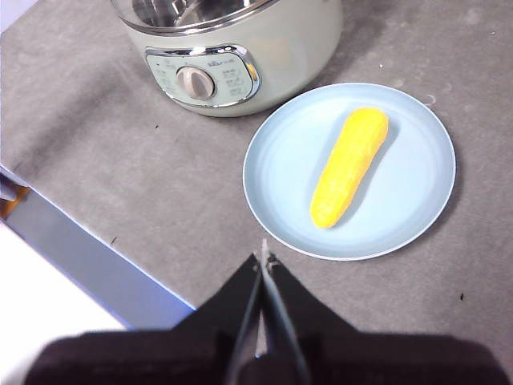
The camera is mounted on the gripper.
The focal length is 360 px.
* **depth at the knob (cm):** 36.8
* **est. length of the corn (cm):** 12.9
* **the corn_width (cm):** 3.5
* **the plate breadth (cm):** 19.7
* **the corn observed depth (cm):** 34.0
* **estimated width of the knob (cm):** 3.9
